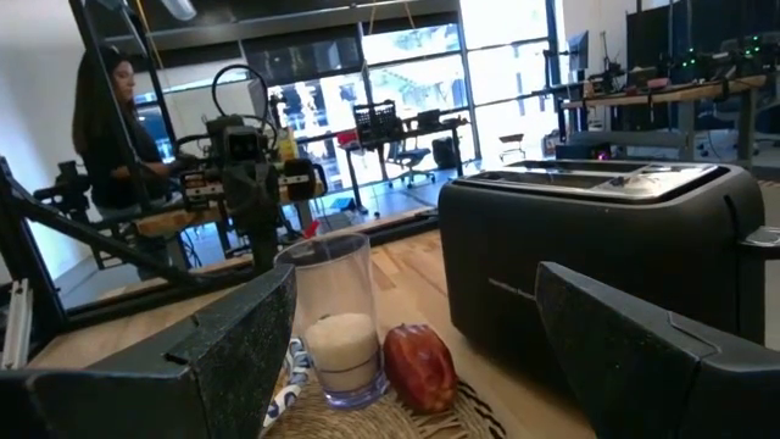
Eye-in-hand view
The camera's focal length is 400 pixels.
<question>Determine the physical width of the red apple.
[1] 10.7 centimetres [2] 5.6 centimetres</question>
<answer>2</answer>
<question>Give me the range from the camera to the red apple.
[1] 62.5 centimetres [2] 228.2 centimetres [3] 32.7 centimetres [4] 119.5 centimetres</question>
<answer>3</answer>
